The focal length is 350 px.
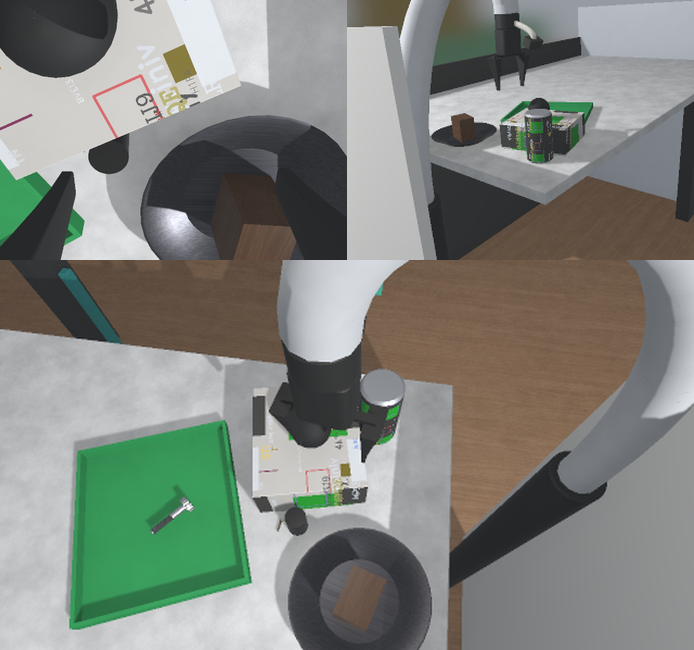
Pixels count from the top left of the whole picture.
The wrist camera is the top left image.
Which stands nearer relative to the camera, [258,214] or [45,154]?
[45,154]

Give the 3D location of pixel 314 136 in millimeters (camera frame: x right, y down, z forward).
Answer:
(115, 5, 293)

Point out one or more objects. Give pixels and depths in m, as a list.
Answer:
- ball (51, 11): 0.128 m
- plate (235, 151): 0.313 m
- block (251, 230): 0.268 m
- cylinder (111, 155): 0.259 m
- box (95, 103): 0.209 m

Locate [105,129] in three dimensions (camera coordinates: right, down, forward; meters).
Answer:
(-0.043, 0.000, 0.218)

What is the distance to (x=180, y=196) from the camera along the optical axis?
32.8 cm

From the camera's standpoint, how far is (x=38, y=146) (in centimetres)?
21.9

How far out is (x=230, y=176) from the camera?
0.32m

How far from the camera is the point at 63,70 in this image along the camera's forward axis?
14.8 centimetres

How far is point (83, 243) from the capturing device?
1.153 ft

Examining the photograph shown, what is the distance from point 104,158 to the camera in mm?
259

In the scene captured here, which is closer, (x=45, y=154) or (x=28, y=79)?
(x=28, y=79)

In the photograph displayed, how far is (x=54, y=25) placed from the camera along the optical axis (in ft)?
0.43

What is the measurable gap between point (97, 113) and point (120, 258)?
21.1cm

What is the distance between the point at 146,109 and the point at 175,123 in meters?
0.09

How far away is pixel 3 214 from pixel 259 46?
0.903 feet

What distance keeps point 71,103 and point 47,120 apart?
20mm

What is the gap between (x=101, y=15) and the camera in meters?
0.14
